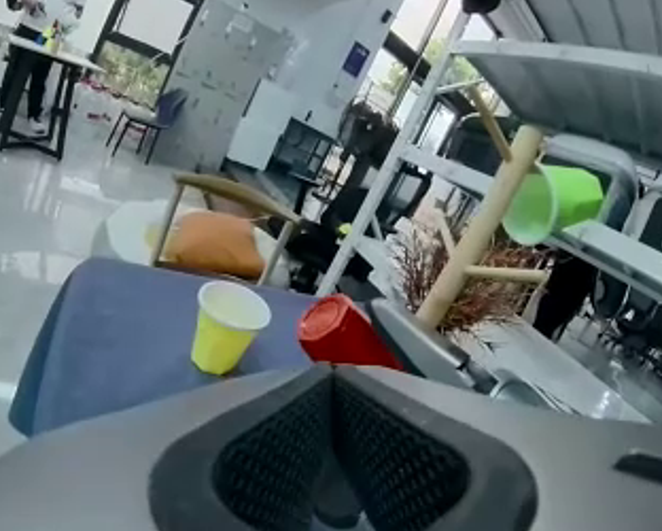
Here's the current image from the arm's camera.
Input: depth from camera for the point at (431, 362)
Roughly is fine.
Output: 191 mm
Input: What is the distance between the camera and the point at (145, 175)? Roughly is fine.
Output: 2511 mm
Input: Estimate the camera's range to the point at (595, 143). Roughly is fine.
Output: 709 mm
